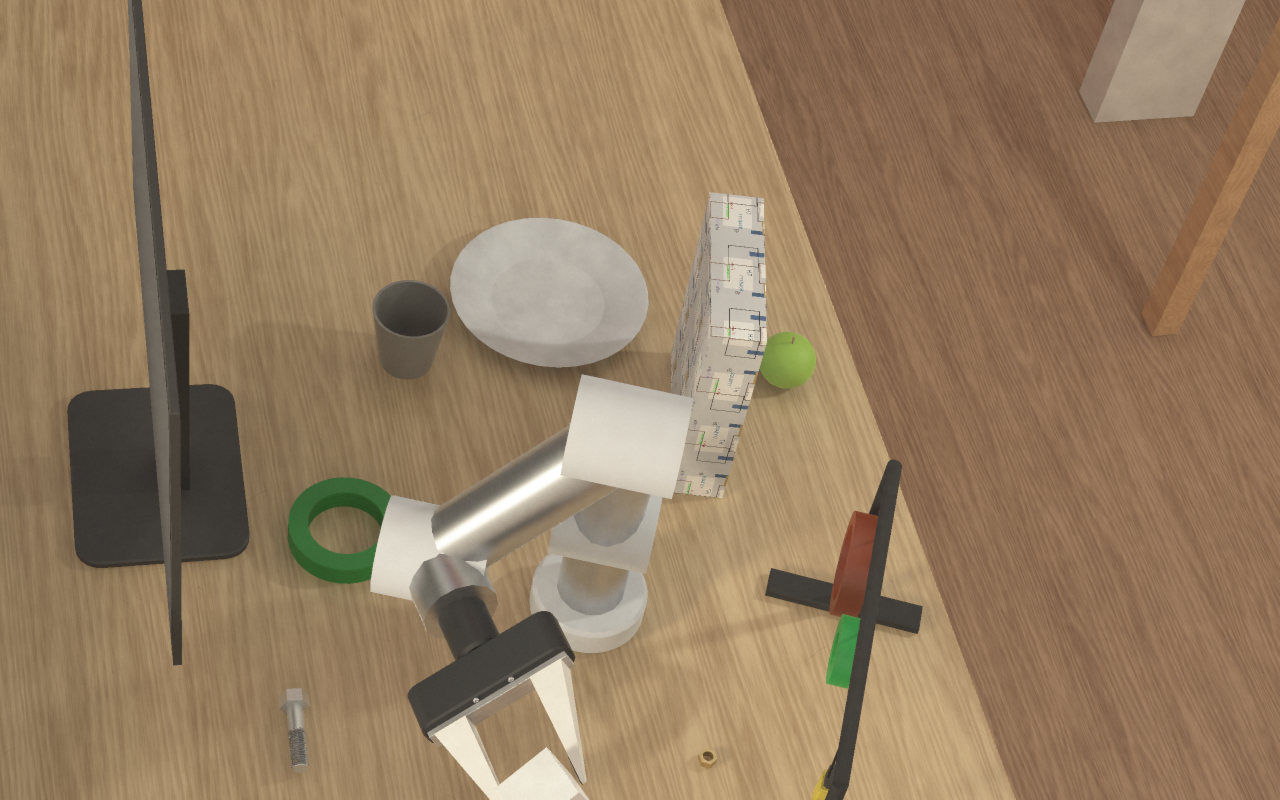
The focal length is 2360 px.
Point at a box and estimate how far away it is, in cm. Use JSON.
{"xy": [720, 339], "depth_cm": 228.5}
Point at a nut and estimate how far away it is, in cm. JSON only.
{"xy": [710, 755], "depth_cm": 227.7}
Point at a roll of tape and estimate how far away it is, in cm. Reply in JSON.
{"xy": [324, 501], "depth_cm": 238.4}
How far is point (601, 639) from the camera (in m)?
2.31
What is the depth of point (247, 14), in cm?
284.2
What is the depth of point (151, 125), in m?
2.05
